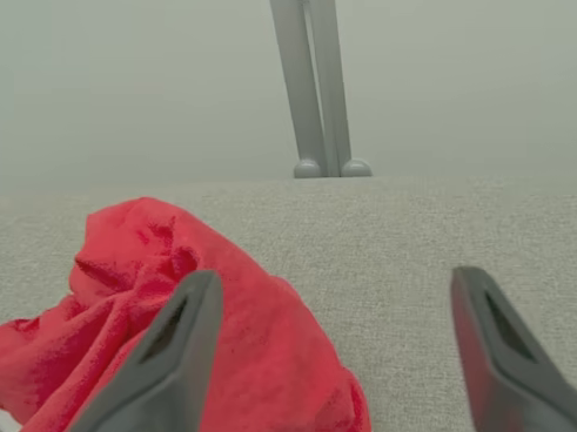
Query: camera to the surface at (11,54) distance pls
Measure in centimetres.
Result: 82.1 centimetres
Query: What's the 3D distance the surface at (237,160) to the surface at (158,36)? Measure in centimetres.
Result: 19.2 centimetres
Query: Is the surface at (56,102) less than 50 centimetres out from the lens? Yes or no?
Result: No
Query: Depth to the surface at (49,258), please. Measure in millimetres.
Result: 429 millimetres
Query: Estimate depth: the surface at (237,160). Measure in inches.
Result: 32.6 inches
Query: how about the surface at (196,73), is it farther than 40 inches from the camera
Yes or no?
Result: No
